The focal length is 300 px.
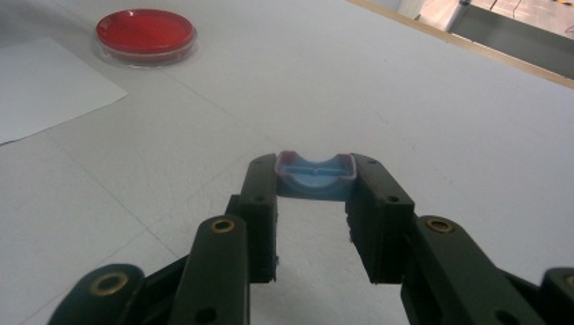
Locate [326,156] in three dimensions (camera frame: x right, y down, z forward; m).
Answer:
(0.027, -0.004, 0.195)

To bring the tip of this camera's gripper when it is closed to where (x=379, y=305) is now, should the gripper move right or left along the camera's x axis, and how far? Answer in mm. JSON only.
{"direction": "right", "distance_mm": 34}

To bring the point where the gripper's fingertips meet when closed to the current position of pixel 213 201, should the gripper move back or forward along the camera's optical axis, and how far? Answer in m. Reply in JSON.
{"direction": "forward", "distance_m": 0.046}

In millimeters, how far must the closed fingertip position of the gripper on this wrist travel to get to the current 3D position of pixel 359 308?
67

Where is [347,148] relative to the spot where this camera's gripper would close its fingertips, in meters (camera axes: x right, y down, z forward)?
(0.033, -0.016, 0.091)

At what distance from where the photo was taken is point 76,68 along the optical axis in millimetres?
218

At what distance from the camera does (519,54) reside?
1.380 meters

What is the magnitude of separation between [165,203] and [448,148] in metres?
0.199

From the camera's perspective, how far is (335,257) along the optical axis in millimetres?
147

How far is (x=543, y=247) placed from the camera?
0.171m

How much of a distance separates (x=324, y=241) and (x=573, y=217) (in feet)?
0.566

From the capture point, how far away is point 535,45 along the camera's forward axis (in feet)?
4.361

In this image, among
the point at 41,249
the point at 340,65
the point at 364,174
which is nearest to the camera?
the point at 364,174

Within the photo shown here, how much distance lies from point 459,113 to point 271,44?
18.4 cm

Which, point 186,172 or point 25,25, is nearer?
point 186,172

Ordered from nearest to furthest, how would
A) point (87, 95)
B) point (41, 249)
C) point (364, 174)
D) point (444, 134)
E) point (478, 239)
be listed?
point (364, 174) < point (41, 249) < point (478, 239) < point (87, 95) < point (444, 134)

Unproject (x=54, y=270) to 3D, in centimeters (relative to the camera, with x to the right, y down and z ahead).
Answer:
(-9.8, 4.6, 12.4)

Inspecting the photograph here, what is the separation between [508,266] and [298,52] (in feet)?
0.765

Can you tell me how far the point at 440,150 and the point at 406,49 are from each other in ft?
0.533

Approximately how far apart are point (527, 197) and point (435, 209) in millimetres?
76

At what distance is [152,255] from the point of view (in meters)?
0.134

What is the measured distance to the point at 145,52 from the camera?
8.80 inches

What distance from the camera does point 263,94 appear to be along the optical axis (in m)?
0.230

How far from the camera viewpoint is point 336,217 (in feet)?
0.536

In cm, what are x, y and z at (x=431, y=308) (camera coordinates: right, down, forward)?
(2.9, 2.9, 5.8)

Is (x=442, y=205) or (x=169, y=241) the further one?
(x=442, y=205)

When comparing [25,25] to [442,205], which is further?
[25,25]
